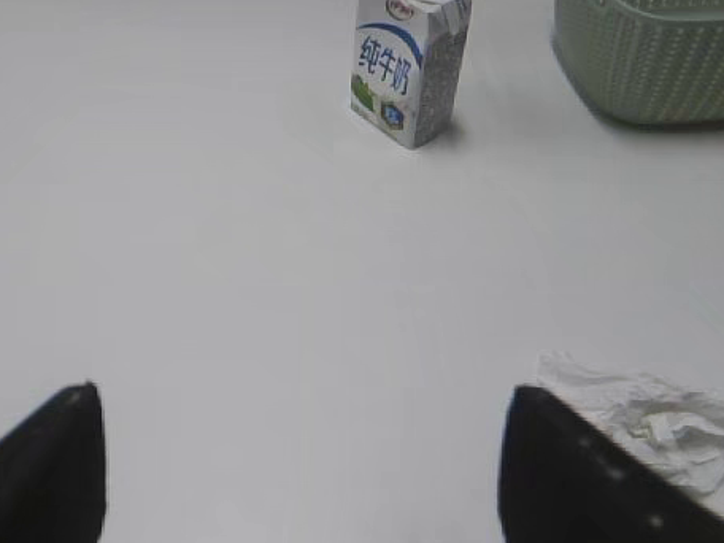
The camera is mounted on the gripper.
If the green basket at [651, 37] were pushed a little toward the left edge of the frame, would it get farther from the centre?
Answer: No.
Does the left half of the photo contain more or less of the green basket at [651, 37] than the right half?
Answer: Less.
